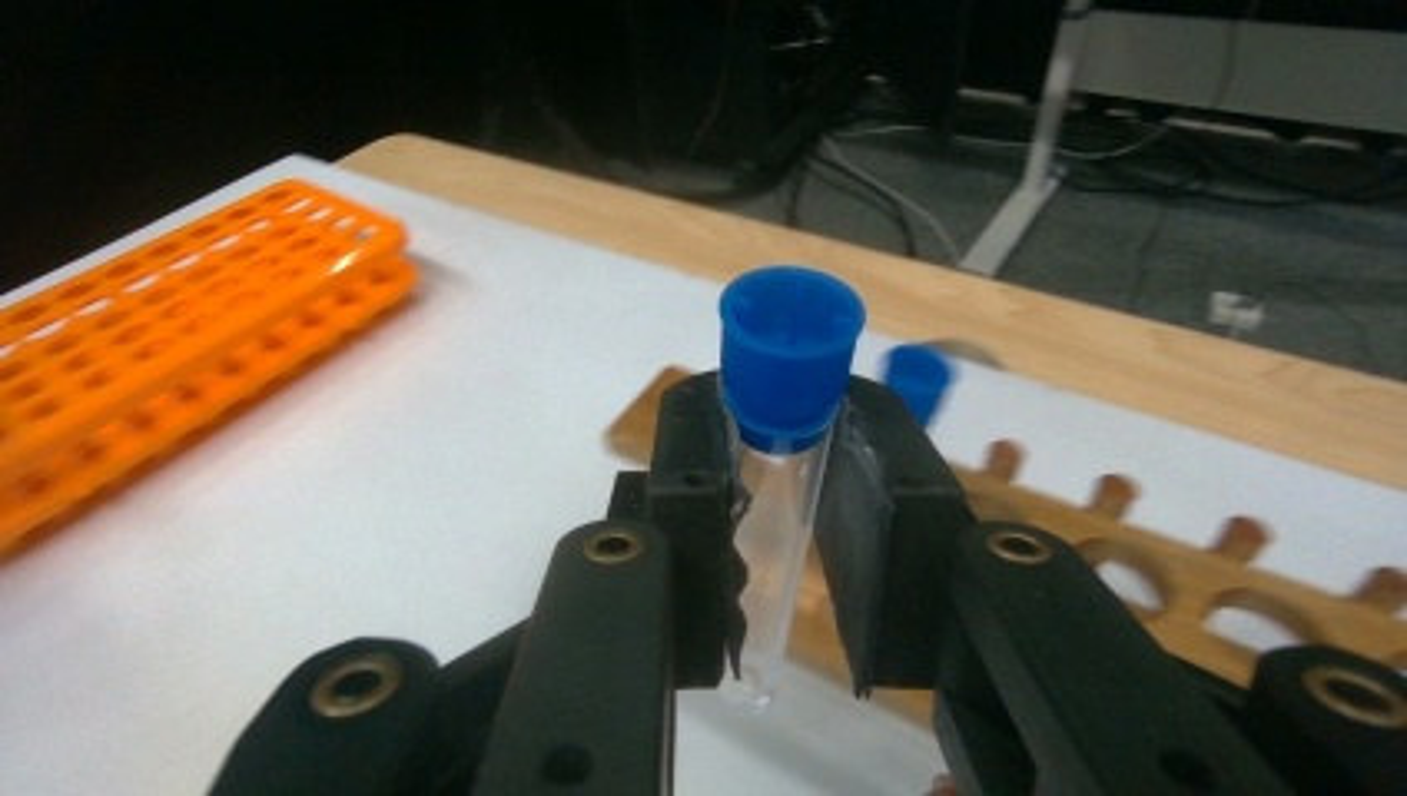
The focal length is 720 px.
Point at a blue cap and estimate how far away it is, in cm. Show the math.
Position in the image: (788, 306)
Edge pixels: (793, 266), (793, 449)
Size in pixels = 449 − 266 = 183 px
Real size ≈ 1.9 cm
Depth = focal length × real size ÷ size in pixels = 720 × 1.9 ÷ 183 = 7.5 cm
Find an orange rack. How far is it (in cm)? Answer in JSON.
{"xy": [154, 339], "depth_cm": 33.4}
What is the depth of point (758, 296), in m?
0.07
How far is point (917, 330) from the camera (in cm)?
39.7
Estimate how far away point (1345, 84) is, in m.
1.22
